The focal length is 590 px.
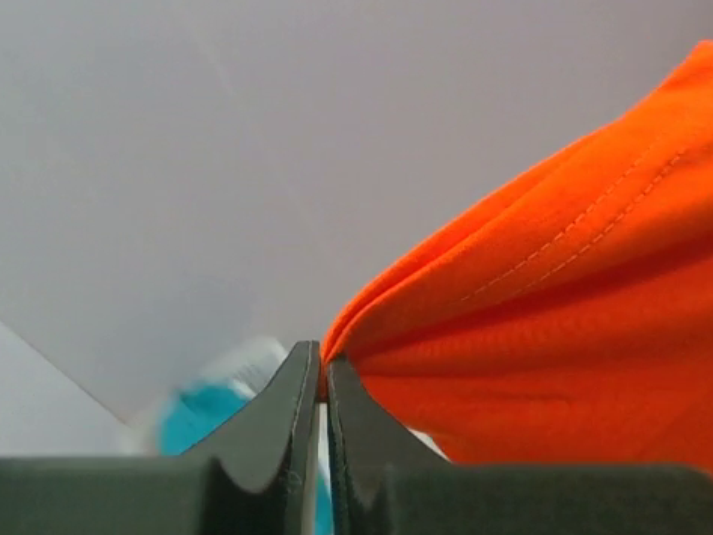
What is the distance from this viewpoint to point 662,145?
6.85 inches

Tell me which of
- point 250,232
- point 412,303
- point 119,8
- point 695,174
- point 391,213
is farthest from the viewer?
point 391,213

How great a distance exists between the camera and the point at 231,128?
26.80 inches

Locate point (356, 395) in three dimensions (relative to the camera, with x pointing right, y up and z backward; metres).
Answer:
(0.000, -0.023, -0.106)

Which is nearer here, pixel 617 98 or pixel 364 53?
pixel 364 53

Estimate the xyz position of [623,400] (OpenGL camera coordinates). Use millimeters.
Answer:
(70, -35, -157)

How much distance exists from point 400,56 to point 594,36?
26.6 centimetres

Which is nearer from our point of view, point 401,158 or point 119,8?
point 119,8

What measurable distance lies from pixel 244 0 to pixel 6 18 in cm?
23.5

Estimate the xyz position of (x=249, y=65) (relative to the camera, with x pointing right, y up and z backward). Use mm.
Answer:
(-119, 223, -655)

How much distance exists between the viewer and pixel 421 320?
147 millimetres

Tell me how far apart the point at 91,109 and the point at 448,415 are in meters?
0.601

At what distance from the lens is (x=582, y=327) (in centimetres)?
15.4

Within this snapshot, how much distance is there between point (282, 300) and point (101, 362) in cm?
25.6

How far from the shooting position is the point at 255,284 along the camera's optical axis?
31.10 inches

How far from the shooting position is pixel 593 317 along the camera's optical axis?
155 millimetres

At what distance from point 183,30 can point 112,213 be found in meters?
0.222

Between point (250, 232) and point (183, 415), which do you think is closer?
point (250, 232)

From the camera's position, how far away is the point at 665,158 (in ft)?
0.561

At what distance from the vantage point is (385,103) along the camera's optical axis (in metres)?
0.725

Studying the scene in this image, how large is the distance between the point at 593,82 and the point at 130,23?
0.584 meters

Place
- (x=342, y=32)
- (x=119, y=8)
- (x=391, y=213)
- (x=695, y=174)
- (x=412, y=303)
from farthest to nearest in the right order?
(x=391, y=213), (x=342, y=32), (x=119, y=8), (x=695, y=174), (x=412, y=303)

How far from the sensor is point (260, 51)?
2.137ft
